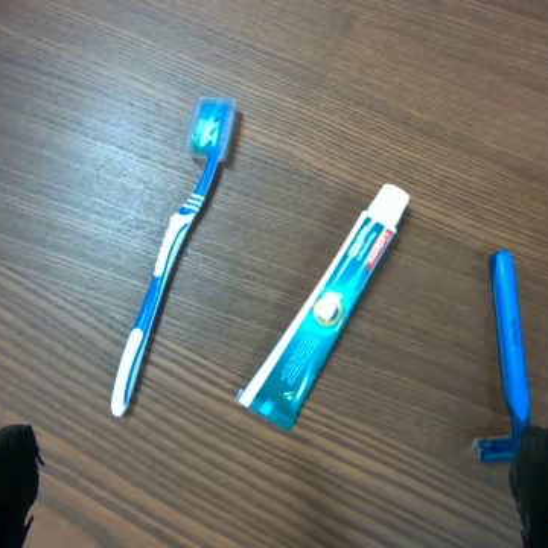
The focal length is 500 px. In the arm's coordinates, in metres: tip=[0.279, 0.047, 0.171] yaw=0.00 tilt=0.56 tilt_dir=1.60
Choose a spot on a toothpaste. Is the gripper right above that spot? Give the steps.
Toothpaste: pixel (274, 393)
Spot straight below the gripper: (281, 370)
Gap right in the picture ≈ -0.003 m
Gap up in the picture ≈ -0.012 m
Picture right, in the arm's axes = (cos(yaw), sin(yaw)) = (cos(0.00), sin(0.00)) = (1.000, 0.000)
Picture up, in the arm's axes = (-sin(yaw), cos(yaw)) = (0.000, 1.000)
Move = gap right × picture right + gap up × picture up = -0.003 × (1.000, 0.000) + (-0.012) × (0.000, 1.000) = (-0.003, -0.012) m
Target = tip + move = (0.279, 0.047) + (-0.003, -0.012) = (0.276, 0.035) m
Length of the move = √((-0.003)² + (-0.012)²) = 0.012 m
Lined up (within 0.02 m)? 0.012 < 0.02, so yes
